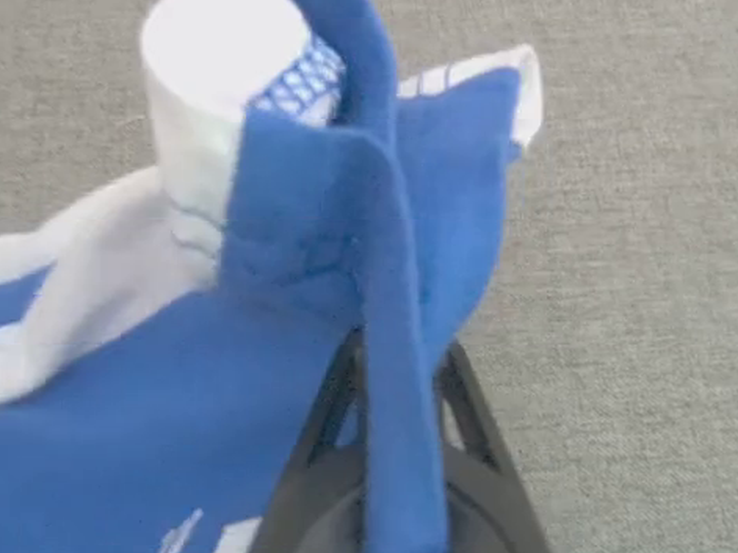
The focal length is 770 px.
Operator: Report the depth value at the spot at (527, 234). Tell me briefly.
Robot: 18.8 centimeters or so.
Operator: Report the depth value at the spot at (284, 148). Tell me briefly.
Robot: 9.2 centimeters or so.
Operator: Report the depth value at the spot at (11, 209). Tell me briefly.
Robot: 19.6 centimeters or so.
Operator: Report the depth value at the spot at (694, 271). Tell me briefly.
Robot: 18.3 centimeters or so.
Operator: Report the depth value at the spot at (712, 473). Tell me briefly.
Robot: 16.3 centimeters or so.
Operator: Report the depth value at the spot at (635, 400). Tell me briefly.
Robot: 17.0 centimeters or so.
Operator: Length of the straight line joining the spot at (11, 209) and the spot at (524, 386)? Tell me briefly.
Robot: That's roughly 13.4 centimeters.
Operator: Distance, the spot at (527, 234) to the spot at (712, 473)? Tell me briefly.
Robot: Looks like 6.7 centimeters.
